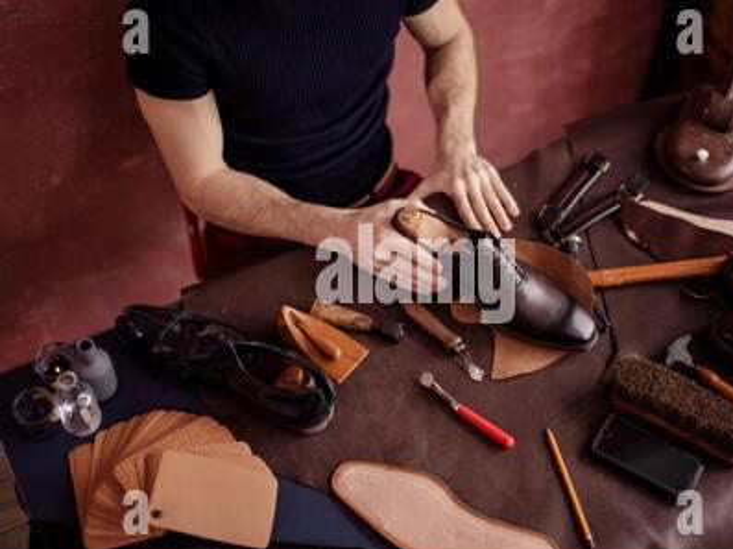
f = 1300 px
Input: Which is at less depth: the surface at x=12, y=353 or the brown leather dress shoe at x=512, y=281?
Output: The brown leather dress shoe at x=512, y=281
Input: From where this photo was taken, how far away is the wooden handled tool at x=656, y=272?
Output: Around 1.67 meters
Input: What distance separates the pencil from the camera?
Output: Around 1.51 meters
